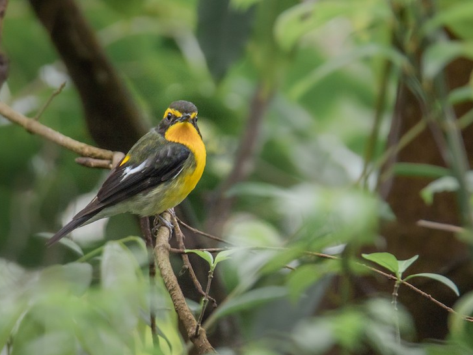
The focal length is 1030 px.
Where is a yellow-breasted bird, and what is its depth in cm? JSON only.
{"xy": [151, 171], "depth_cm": 65.5}
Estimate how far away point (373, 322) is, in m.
0.594
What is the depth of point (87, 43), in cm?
79.9
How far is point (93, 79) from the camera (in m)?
0.766
